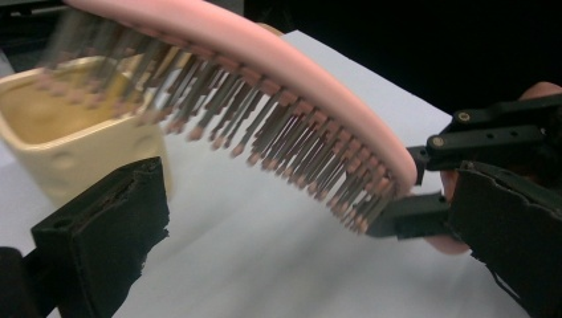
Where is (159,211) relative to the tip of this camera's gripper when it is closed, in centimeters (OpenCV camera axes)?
(-4.5, 0.8, -3.0)

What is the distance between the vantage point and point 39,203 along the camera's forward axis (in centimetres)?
24.9

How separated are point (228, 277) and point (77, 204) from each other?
0.618 feet

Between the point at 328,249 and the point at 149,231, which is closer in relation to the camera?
the point at 149,231

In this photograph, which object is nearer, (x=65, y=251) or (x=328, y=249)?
(x=65, y=251)

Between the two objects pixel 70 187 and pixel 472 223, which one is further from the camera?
pixel 70 187

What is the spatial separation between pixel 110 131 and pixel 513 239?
0.641ft

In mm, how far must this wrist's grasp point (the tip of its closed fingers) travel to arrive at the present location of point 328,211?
183

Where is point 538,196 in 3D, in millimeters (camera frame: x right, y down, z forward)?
(59, 9, 66)

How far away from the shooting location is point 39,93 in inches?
7.98

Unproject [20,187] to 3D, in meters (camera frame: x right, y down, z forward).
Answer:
(-0.234, 0.025, 0.256)

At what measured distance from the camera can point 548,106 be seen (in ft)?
0.447

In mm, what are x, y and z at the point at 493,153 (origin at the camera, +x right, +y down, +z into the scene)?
(105, -3, 141)

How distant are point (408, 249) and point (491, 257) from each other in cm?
21.3

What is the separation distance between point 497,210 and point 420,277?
0.214 m

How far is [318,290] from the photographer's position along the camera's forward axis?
9.22 inches

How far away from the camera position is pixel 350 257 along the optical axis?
0.257 meters

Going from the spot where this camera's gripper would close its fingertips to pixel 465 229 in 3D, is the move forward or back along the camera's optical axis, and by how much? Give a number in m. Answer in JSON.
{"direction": "back", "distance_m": 0.029}

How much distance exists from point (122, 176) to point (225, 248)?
18.6 cm

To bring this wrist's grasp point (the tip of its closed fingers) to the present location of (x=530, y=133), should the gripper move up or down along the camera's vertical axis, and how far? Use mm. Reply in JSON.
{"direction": "up", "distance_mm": 20}

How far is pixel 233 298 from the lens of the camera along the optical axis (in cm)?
22.1

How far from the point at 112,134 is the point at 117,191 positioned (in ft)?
0.418

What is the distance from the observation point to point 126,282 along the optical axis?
0.228ft

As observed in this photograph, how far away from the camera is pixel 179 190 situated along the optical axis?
0.914ft

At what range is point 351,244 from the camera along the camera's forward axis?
26.6cm

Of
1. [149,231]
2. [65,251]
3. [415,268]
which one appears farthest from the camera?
[415,268]

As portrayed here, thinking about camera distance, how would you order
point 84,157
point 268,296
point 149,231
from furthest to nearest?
1. point 268,296
2. point 84,157
3. point 149,231
